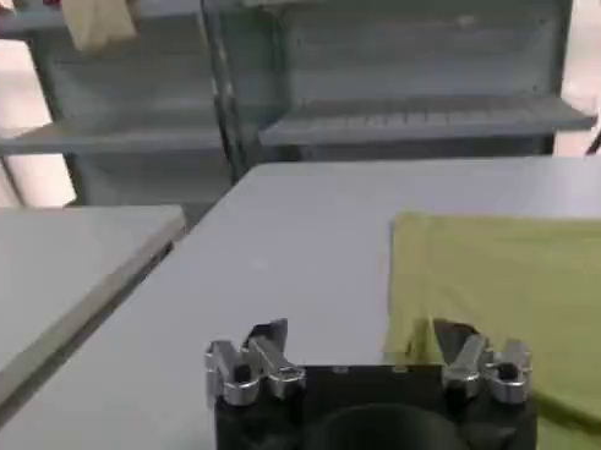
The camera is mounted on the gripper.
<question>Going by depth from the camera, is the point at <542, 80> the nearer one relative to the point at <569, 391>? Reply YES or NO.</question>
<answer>NO</answer>
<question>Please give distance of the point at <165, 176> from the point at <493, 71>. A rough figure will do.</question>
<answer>1.3 meters</answer>
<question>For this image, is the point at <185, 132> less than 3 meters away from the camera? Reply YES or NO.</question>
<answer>YES</answer>
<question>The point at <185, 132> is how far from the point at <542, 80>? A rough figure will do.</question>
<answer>1.2 meters</answer>
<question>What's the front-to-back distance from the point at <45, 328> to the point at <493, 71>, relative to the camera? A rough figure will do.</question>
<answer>0.9 meters</answer>
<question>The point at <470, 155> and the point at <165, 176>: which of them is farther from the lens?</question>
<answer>the point at <165, 176></answer>
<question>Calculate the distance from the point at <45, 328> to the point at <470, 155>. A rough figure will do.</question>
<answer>1.4 meters</answer>
